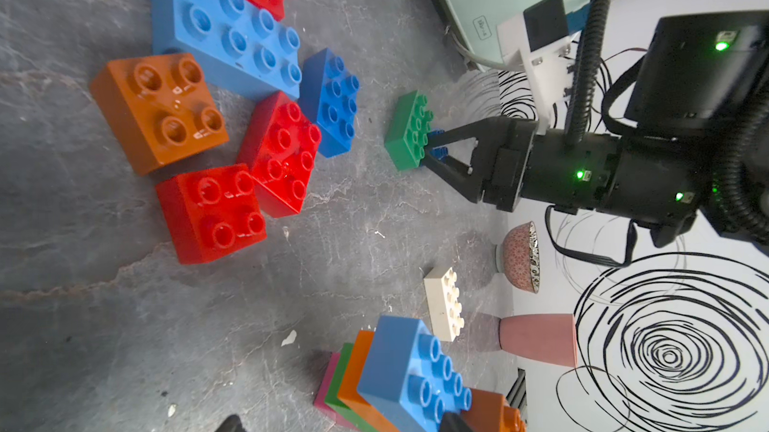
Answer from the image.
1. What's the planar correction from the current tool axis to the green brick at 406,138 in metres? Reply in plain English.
Approximately 0.056 meters right and 0.040 meters up.
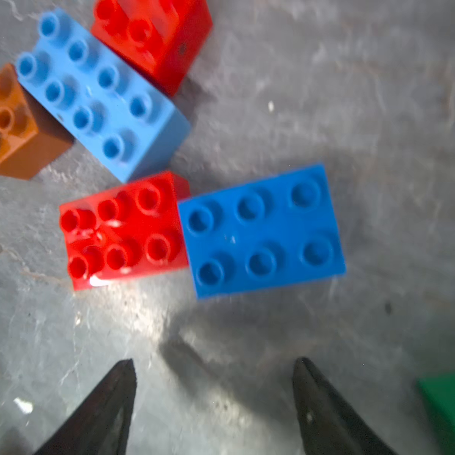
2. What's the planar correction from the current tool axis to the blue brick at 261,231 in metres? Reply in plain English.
Approximately 0.015 meters right and 0.050 meters up.
